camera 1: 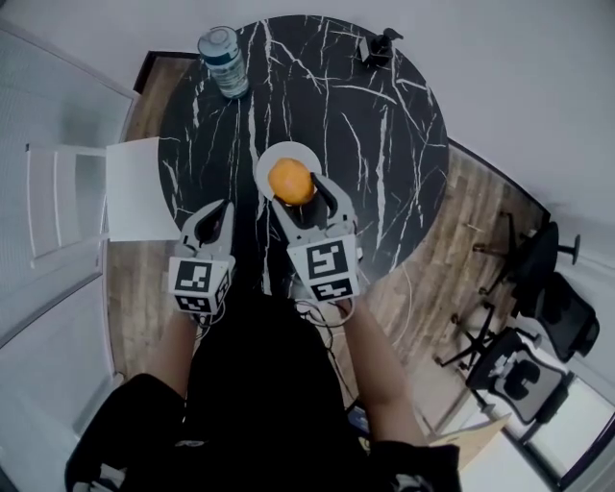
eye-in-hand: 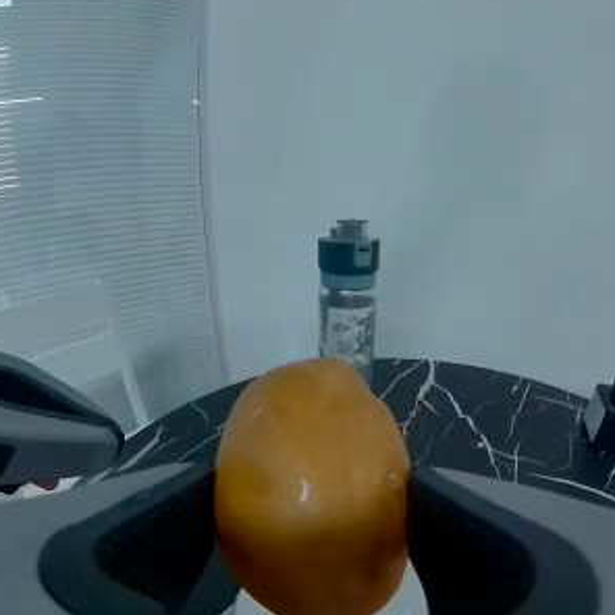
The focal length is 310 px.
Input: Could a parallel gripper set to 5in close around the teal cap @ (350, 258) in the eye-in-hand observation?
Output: Yes
